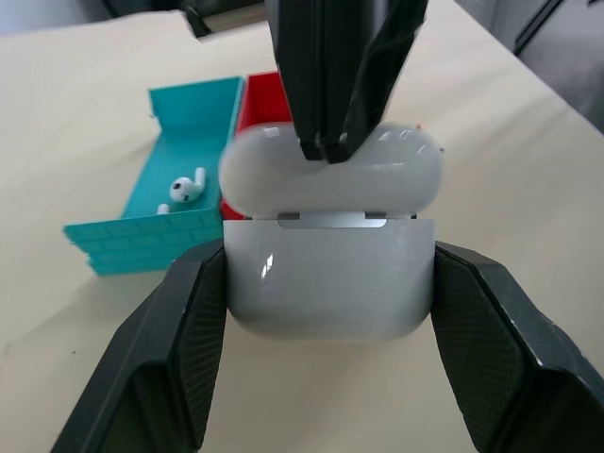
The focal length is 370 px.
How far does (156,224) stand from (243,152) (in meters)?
0.12

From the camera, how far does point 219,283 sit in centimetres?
8.6

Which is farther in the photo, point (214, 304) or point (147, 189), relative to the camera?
point (147, 189)

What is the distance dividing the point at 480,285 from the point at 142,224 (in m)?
0.16

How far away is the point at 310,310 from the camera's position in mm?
83

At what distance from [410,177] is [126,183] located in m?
0.27

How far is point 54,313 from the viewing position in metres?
0.20

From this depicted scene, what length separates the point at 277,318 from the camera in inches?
3.33

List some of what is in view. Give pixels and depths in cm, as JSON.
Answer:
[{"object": "case", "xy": [330, 283], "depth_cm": 8.3}]

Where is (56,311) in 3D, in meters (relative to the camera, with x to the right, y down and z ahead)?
(-0.133, 0.045, 0.200)

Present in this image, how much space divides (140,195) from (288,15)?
0.769 ft

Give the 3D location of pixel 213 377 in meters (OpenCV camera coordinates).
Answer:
(-0.019, 0.031, 0.079)

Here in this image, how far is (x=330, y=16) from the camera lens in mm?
69

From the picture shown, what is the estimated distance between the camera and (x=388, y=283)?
82 mm

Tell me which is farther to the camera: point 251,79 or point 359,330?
point 251,79

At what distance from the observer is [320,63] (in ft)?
0.23

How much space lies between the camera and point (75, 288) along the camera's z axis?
0.692 ft
